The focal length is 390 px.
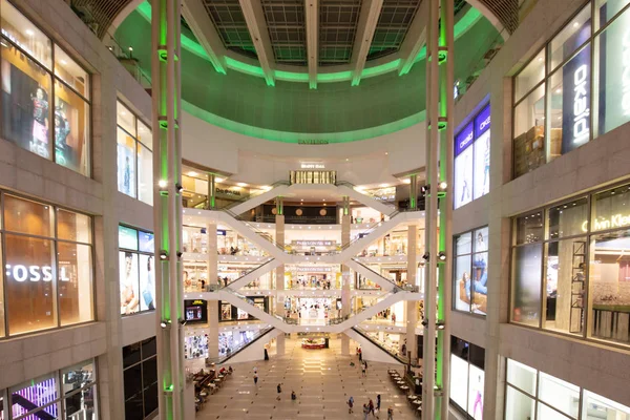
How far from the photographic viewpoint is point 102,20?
11.7 metres

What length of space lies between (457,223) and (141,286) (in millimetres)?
12121

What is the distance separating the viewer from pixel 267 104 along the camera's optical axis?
33562mm

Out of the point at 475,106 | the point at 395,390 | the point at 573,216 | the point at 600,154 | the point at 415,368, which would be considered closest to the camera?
the point at 600,154

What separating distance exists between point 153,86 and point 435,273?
8721 mm

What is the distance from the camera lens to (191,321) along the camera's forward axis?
112ft

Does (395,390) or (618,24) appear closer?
(618,24)

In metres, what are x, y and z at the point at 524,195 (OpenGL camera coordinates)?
(5.45, 0.37, -10.03)

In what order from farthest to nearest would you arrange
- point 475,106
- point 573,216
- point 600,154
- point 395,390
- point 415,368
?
point 415,368 → point 395,390 → point 475,106 → point 573,216 → point 600,154

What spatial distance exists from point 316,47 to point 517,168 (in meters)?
20.0

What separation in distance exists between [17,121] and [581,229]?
40.8 ft

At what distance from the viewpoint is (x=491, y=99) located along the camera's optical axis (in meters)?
11.9

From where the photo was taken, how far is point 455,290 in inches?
587

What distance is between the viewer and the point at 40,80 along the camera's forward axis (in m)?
9.37

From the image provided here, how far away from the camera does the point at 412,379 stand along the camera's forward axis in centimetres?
2292

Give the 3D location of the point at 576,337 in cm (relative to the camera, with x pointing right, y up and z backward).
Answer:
(561, -273, -825)

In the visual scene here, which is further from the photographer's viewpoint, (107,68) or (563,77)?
(107,68)

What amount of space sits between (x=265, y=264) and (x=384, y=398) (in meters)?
13.8

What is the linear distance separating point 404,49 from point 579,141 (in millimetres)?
23195

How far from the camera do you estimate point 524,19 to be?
34.1 feet

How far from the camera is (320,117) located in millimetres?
34062

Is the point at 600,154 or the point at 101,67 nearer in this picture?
the point at 600,154

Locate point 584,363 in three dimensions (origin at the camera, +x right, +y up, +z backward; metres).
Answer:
(5.38, -3.07, -7.69)
